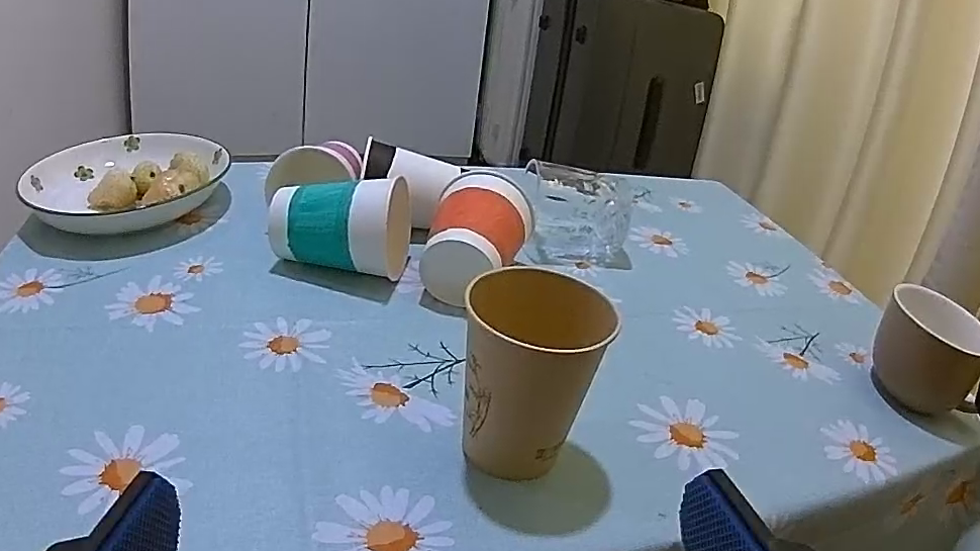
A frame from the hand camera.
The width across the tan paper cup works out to 2 inches.
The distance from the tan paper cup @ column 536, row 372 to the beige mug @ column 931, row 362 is 13 inches.
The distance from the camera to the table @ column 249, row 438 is 12 inches.
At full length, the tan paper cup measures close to 4 inches.
